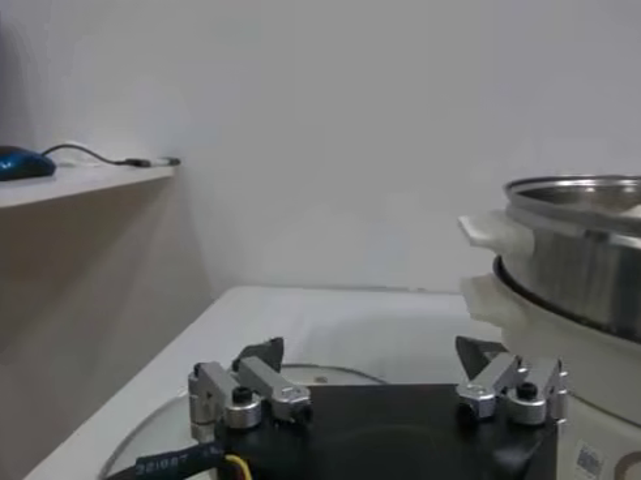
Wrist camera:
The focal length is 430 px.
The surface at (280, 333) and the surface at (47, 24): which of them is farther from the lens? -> the surface at (47, 24)
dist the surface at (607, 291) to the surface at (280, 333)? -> 16.6 inches
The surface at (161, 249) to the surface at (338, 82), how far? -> 16.5 inches
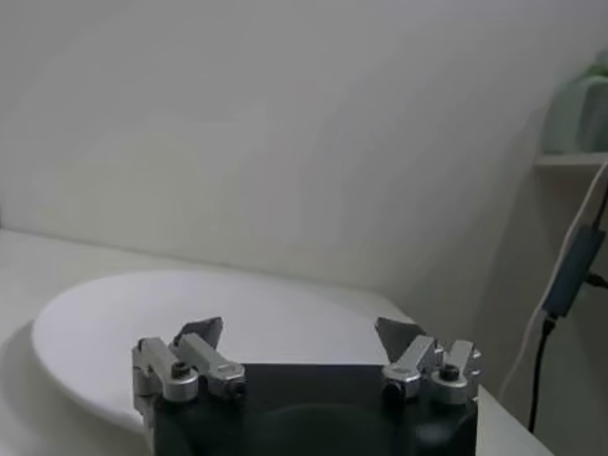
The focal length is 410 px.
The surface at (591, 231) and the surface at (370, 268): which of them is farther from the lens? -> the surface at (370, 268)
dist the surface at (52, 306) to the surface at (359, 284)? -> 20.9 inches
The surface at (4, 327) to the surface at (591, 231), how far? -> 27.7 inches
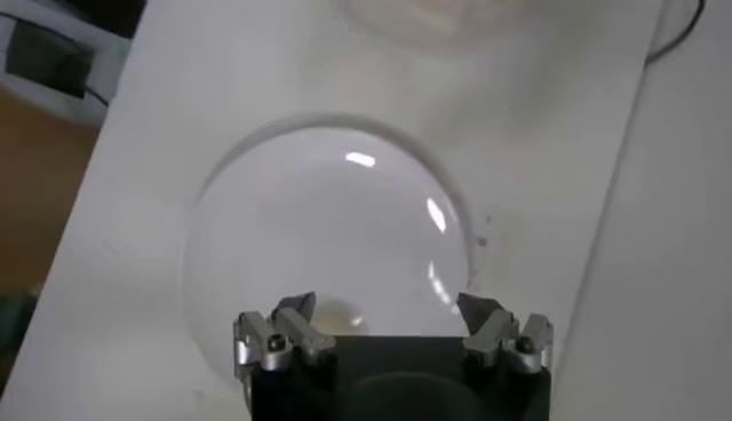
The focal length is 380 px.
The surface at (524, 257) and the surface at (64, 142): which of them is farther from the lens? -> the surface at (64, 142)
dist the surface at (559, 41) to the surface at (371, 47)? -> 9.6 inches
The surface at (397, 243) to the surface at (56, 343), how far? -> 14.7 inches
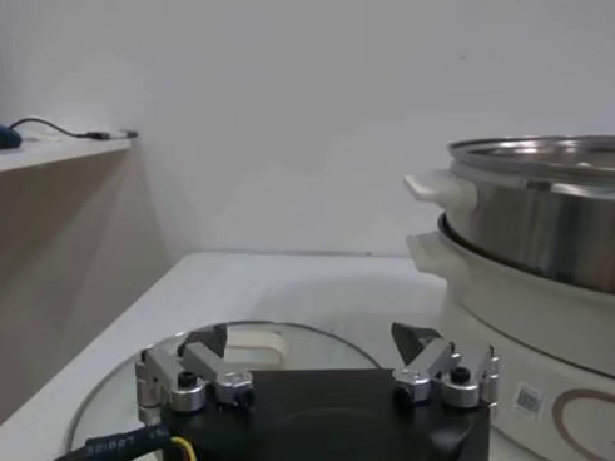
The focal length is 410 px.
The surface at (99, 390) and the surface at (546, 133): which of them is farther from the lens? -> the surface at (546, 133)
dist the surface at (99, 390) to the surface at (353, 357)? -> 10.0 inches
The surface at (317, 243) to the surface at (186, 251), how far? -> 9.7 inches
